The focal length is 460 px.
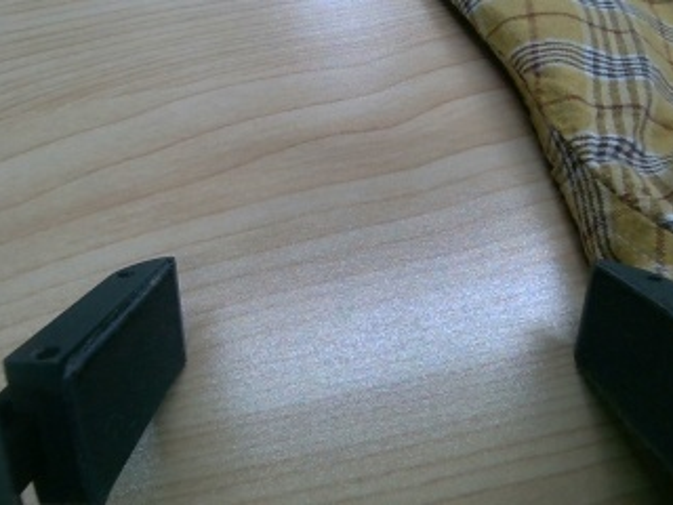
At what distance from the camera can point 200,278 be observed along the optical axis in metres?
0.108

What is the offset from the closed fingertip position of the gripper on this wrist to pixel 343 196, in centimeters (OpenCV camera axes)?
(-0.9, -2.2, 0.5)

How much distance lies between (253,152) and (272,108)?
0.056ft

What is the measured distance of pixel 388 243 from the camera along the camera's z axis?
0.368 ft

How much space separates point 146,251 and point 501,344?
86 mm

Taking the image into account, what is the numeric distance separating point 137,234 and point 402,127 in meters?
0.077

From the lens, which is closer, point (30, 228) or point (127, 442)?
point (127, 442)

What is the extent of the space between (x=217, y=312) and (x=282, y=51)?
0.292 ft

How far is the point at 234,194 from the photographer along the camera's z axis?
120mm

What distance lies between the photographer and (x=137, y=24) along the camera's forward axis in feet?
0.503

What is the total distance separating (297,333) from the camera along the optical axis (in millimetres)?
102

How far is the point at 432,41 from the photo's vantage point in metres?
0.147

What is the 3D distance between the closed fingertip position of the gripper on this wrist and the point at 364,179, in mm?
28

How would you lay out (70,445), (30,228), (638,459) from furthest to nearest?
(30,228), (638,459), (70,445)

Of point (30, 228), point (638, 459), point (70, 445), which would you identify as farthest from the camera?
point (30, 228)

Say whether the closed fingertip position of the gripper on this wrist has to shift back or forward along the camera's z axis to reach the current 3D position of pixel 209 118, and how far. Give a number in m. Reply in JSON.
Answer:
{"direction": "forward", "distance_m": 0.019}

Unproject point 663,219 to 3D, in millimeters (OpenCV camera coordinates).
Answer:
(73, -7, 101)

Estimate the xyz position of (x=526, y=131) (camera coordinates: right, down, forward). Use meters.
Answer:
(0.054, -0.034, 0.129)

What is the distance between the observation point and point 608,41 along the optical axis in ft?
0.408

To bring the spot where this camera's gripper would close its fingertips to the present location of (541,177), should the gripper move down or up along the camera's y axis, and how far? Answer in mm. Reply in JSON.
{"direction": "up", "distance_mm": 27}

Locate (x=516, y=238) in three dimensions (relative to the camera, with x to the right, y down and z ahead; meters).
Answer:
(0.044, -0.003, 0.112)

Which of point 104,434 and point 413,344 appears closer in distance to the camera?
point 104,434

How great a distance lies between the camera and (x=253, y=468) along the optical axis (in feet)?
0.292

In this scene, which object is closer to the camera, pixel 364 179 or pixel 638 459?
pixel 638 459

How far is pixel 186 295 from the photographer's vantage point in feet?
0.349

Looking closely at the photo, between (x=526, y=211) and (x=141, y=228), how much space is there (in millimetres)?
98
